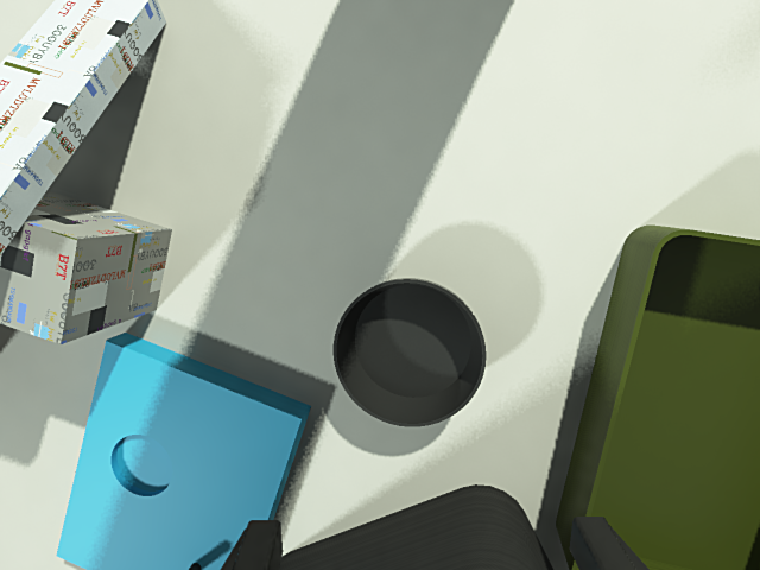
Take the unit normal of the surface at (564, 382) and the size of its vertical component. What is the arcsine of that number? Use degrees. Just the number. 90
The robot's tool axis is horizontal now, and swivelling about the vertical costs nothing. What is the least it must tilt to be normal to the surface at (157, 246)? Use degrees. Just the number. 0
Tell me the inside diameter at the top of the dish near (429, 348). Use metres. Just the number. 0.071
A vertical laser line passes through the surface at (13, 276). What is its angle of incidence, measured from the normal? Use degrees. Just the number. 0
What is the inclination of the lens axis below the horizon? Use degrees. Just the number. 77
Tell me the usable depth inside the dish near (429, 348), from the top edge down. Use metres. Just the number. 0.022
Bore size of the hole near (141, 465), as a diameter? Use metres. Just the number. 0.039
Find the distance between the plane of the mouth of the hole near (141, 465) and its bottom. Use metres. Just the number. 0.005
